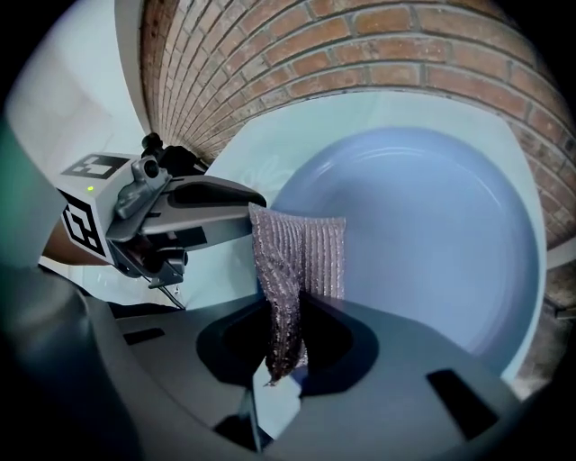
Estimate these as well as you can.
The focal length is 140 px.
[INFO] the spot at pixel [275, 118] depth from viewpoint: 34.7 centimetres.
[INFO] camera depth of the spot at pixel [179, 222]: 8.3 centimetres.
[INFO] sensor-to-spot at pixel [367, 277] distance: 9.6 centimetres.
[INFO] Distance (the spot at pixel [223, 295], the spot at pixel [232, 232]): 12.2 centimetres.
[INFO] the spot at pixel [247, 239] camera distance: 19.0 centimetres.
